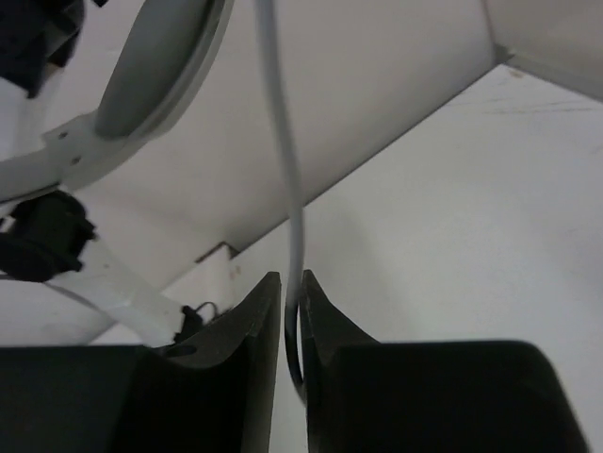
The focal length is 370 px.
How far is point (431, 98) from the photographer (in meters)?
0.81

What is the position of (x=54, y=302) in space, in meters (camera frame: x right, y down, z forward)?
(-0.648, 0.190, 0.958)

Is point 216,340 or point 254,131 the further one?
point 254,131

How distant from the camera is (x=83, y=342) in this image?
1.05 m

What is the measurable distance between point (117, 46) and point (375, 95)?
485 mm

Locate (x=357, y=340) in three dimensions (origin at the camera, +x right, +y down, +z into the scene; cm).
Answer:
(1.2, 2.4, 8.0)

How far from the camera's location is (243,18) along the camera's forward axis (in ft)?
2.07

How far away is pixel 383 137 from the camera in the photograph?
84.3 cm

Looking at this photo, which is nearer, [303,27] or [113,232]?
[303,27]

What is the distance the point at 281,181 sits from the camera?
0.84m

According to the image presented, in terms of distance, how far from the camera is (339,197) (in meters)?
0.75

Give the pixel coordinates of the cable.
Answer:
(287, 160)

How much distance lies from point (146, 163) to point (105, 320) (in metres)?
0.54

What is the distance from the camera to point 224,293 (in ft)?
2.53

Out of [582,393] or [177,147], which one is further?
[177,147]

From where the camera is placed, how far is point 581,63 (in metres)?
0.59

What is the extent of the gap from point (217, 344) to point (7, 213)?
429 millimetres
